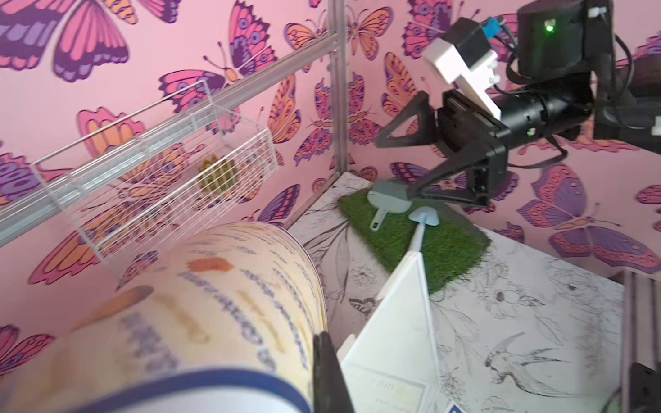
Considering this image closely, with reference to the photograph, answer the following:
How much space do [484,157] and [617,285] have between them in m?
0.667

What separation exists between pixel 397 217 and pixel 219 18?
599 millimetres

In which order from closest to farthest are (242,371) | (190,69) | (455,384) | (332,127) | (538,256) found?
1. (242,371)
2. (190,69)
3. (455,384)
4. (538,256)
5. (332,127)

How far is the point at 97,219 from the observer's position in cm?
47.5

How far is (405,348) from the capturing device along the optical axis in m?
0.454

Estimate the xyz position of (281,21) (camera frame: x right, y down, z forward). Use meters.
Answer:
(-0.108, -0.378, 0.626)

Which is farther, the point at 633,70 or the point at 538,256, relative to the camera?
the point at 538,256

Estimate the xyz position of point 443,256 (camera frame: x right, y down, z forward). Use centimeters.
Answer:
(26.3, 10.7, 74.5)

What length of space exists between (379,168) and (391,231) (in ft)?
0.791

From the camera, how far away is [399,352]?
1.456ft

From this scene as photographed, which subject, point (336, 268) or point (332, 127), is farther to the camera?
point (332, 127)

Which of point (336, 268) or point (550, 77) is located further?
point (336, 268)

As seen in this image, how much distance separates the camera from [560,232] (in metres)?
0.744

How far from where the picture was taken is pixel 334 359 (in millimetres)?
87

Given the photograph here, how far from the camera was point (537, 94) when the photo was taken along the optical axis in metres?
0.313

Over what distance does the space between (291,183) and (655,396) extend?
75.1cm

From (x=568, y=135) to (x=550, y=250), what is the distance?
564mm

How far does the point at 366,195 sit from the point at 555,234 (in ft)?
1.503

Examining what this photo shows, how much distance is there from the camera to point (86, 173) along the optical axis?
0.402 metres

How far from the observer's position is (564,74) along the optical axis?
294mm

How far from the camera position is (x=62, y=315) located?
48.8 cm

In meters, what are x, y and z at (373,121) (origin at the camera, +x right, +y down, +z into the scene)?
(0.121, -0.234, 0.879)

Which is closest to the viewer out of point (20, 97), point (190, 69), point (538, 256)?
point (20, 97)
